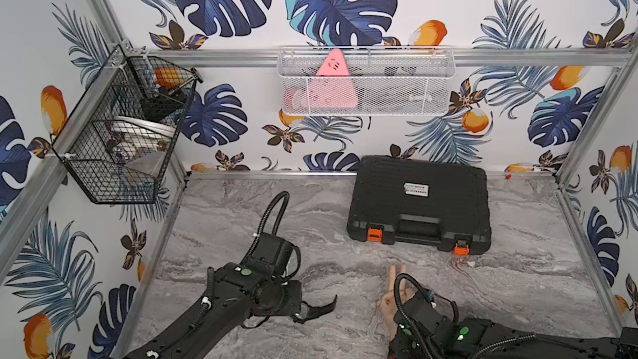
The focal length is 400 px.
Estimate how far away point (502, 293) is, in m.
0.993
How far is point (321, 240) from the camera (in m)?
1.086
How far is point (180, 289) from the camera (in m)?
0.995
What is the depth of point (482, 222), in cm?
104.4
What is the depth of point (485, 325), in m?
0.621
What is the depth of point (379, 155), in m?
1.231
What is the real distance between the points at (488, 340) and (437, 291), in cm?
40.0
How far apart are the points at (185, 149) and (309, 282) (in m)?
0.589
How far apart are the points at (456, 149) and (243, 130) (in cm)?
63.7
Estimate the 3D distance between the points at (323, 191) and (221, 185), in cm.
31.1
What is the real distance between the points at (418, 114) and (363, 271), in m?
0.409
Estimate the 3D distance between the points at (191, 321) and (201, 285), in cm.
52.3
